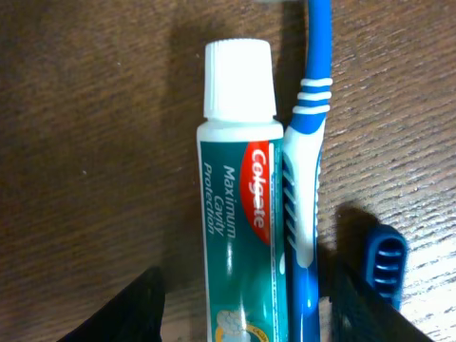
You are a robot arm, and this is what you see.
[request] Horizontal alignment with the toothbrush seen at (302, 141) requires moving which way, left or right?
[reply] right
[request] I want to point straight at the toothbrush seen at (302, 141). In my camera view, up or down?
[reply] up
[request] How far is the toothbrush seen at (302, 141) beyond where the jaws currently end, along the gripper axis in inches? Just the number.
[reply] 0.3
